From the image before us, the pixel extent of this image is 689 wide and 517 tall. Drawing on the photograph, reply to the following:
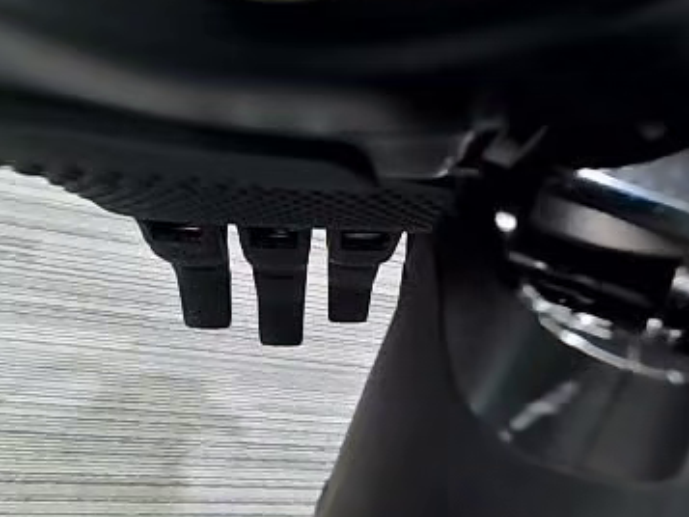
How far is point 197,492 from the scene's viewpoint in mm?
555

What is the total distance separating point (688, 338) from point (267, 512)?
1.875ft

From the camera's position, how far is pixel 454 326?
0.262ft

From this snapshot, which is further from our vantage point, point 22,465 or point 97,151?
point 22,465

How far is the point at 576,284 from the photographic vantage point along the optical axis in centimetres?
7.6

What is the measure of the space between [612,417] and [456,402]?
0.78 inches

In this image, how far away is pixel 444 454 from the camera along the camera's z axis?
81 millimetres

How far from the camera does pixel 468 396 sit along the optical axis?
0.077m

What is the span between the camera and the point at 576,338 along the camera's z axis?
0.229 feet

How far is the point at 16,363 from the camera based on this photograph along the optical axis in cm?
54.9

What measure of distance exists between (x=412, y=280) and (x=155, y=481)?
0.539 m

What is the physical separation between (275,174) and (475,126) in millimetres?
24

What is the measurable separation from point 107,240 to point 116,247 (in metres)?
0.012

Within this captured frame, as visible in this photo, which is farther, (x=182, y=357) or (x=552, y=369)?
(x=182, y=357)

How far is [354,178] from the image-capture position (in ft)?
0.238

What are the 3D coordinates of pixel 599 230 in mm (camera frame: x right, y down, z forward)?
(33, -3, 76)

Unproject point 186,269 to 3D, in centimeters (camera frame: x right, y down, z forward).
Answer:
(-3.8, 0.3, 14.0)

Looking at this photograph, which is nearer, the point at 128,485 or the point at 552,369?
the point at 552,369

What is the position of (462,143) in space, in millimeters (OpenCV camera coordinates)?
(13, -12, 67)

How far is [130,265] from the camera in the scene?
61.9 cm
